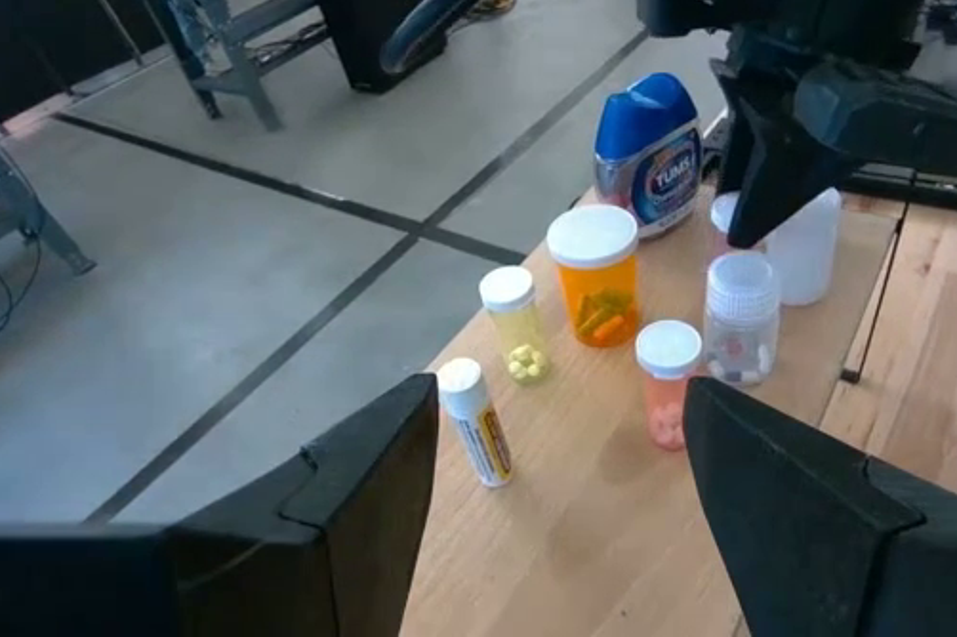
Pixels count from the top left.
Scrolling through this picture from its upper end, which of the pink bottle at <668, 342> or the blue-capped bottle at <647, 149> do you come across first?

The blue-capped bottle

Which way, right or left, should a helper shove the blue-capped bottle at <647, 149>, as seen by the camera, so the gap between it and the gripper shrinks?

Left

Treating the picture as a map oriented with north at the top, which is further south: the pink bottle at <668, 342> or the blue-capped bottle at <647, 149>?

The pink bottle

